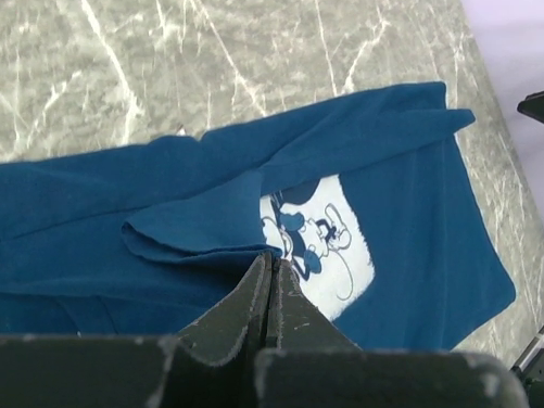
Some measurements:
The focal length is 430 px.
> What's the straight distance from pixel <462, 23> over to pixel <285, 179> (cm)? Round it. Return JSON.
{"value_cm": 52}
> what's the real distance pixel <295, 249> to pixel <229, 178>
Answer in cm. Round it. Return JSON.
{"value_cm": 9}
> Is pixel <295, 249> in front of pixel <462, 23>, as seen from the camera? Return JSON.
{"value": true}
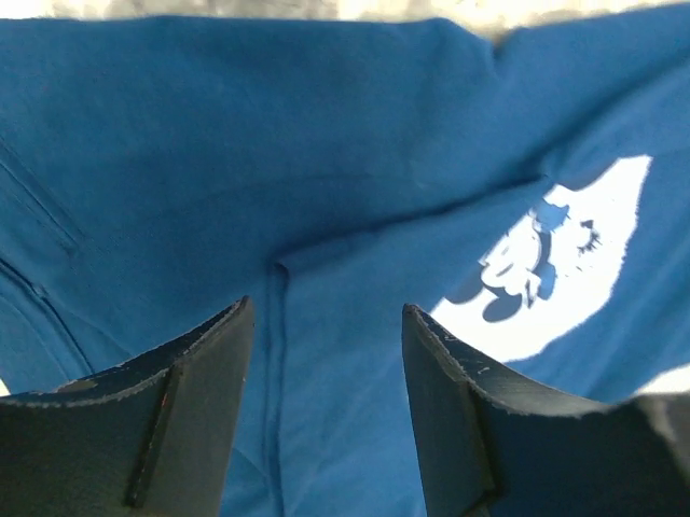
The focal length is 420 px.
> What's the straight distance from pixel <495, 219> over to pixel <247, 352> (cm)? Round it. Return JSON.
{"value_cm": 13}
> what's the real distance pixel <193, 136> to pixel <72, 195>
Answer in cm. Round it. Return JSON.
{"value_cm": 4}
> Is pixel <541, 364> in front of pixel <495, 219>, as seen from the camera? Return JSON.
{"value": false}
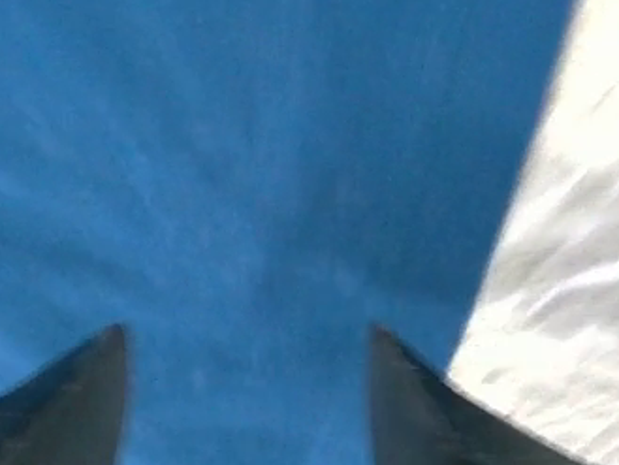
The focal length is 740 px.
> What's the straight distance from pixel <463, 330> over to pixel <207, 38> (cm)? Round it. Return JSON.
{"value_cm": 9}
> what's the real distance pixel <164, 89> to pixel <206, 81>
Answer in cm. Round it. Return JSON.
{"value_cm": 1}
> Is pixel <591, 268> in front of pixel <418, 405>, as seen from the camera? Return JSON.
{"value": false}
